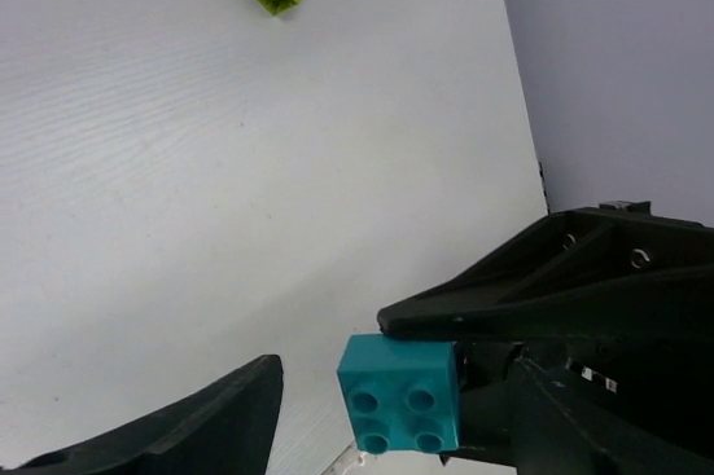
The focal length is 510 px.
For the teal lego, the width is 1.3 inches.
